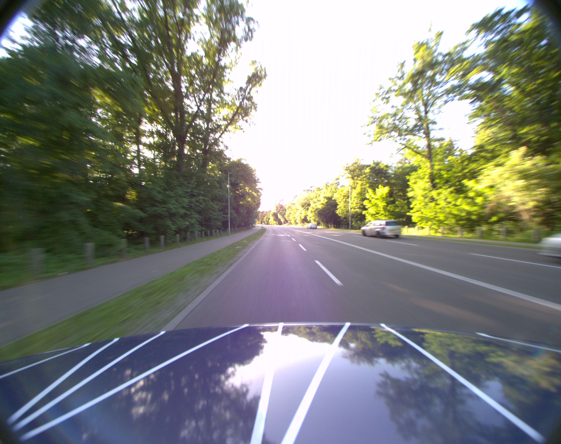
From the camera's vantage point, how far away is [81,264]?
793 centimetres

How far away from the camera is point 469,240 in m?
14.4

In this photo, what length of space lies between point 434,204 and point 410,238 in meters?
8.75

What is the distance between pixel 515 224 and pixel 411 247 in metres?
11.7

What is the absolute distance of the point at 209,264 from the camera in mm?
8233

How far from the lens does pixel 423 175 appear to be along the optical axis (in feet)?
77.7

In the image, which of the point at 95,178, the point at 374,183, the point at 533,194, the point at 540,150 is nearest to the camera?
the point at 95,178

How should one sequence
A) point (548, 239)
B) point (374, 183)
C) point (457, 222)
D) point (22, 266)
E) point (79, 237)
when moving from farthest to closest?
point (374, 183)
point (457, 222)
point (548, 239)
point (79, 237)
point (22, 266)

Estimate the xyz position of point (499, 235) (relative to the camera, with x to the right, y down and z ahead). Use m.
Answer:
(16.41, 0.84, 14.85)

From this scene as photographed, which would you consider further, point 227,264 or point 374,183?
point 374,183

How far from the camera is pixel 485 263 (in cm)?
679

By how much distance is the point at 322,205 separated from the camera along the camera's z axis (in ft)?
171

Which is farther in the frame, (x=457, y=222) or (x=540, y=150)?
(x=457, y=222)

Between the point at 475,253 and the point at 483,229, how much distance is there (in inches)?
379

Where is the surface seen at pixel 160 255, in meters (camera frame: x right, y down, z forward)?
(-6.72, 1.71, 10.89)

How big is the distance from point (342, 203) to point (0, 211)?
138 ft

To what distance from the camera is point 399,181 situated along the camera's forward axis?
118 feet

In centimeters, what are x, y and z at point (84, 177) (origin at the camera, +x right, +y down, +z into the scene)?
(-917, -215, 919)

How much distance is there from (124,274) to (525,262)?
1384cm

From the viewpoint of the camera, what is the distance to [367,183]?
38.2m

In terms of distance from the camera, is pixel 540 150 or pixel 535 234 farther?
pixel 540 150

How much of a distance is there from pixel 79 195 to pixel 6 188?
2.56m

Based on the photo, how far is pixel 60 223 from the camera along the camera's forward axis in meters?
8.55
